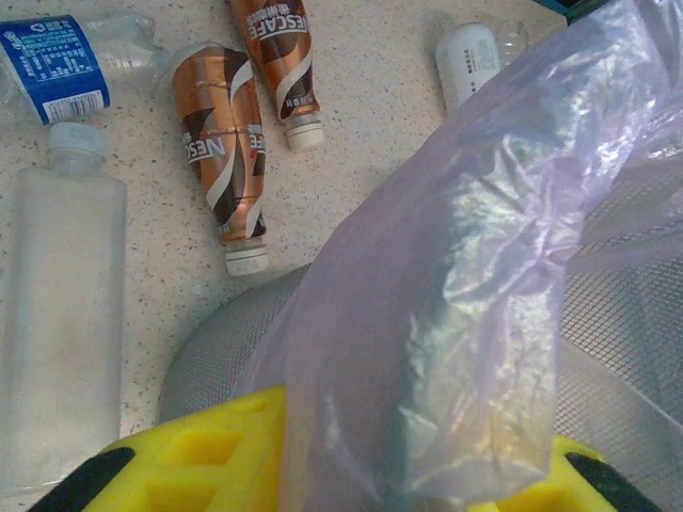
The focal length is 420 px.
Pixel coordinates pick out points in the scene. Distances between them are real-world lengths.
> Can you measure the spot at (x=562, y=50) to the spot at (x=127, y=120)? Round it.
about 31 centimetres
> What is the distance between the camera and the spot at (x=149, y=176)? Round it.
about 31 centimetres
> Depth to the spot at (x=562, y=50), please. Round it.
about 8 centimetres
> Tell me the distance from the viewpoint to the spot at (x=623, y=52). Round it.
about 8 centimetres
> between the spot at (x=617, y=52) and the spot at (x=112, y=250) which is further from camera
the spot at (x=112, y=250)
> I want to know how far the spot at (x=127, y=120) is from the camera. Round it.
about 31 centimetres
